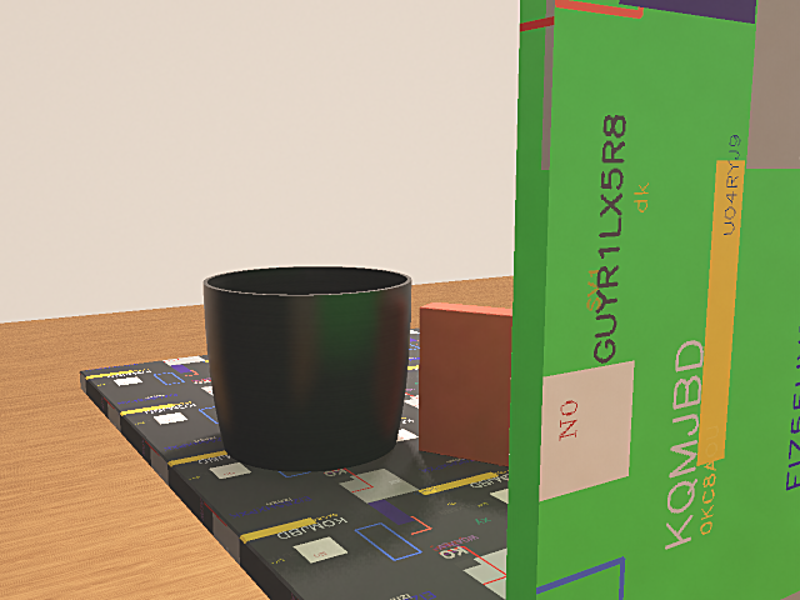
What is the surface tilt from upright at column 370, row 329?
About 1 deg
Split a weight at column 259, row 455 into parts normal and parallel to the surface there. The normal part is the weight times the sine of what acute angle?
About 11 deg
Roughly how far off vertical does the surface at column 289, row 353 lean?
About 2 deg
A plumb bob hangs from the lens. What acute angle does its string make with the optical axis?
About 80 deg
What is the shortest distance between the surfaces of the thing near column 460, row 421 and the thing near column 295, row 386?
About 1.3 cm
